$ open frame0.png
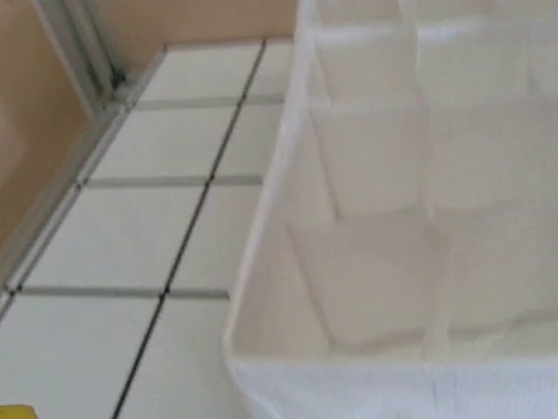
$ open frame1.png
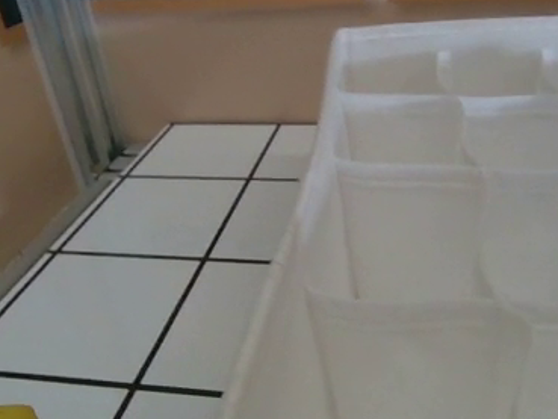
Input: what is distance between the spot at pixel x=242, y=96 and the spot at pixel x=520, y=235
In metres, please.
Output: ~0.329 m
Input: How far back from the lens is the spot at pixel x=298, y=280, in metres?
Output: Its depth is about 0.185 m.
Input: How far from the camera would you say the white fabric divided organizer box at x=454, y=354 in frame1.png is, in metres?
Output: 0.185 m, roughly.
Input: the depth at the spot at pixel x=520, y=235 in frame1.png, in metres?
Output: The depth is 0.246 m.
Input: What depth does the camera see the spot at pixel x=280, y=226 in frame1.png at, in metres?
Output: The camera is 0.387 m from the spot at pixel x=280, y=226 in frame1.png.
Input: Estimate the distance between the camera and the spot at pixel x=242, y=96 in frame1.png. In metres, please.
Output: Maybe 0.525 m.
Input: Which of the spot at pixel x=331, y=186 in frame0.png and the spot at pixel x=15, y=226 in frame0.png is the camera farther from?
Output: The spot at pixel x=15, y=226 in frame0.png sits farther back.
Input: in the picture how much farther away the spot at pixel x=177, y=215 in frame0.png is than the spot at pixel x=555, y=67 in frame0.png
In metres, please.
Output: 0.078 m more distance.
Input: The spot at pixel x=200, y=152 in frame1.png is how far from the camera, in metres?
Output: Estimated at 0.495 m.
